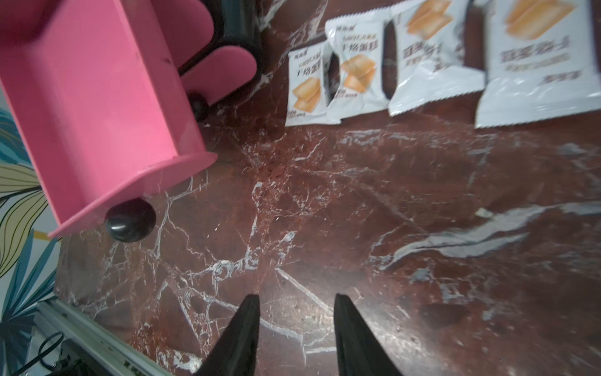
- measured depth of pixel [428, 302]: 0.148 m.
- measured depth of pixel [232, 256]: 0.238 m.
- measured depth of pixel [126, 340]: 0.316 m.
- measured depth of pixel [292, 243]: 0.204 m.
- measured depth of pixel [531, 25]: 0.127 m.
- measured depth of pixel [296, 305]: 0.194 m.
